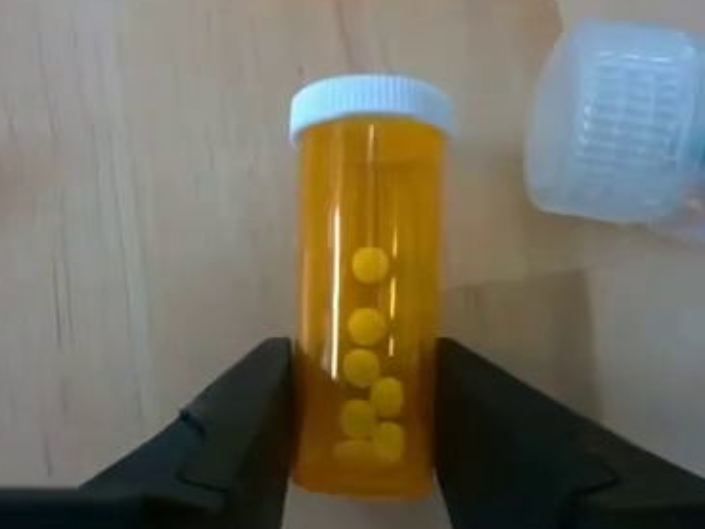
the orange medicine bottle at pixel column 370, row 119 measured width	0.8in
the orange medicine bottle at pixel column 370, row 119 size along longest axis	2.5in
the orange medicine bottle at pixel column 370, row 119 depth	3.7in
